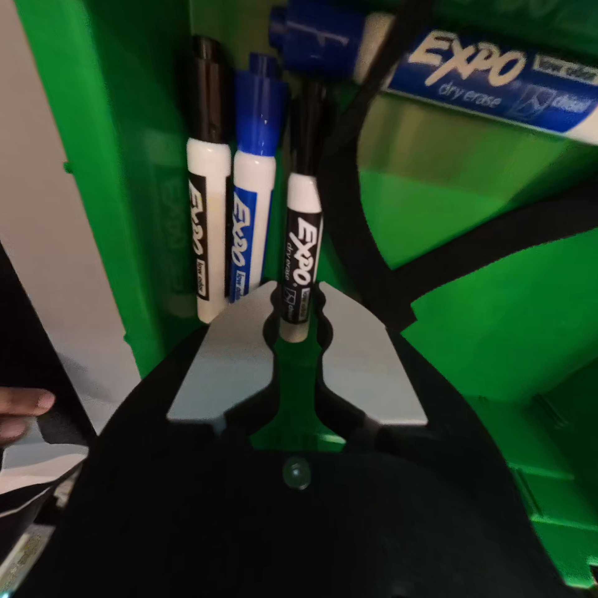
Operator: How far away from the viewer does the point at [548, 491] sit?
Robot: 16 centimetres.
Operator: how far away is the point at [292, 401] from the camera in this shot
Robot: 17 centimetres.
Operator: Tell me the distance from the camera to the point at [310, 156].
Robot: 10 centimetres.
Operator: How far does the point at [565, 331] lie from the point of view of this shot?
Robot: 16 centimetres.
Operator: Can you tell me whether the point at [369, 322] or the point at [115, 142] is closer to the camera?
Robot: The point at [115, 142].
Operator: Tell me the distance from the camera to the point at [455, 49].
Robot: 7 centimetres.
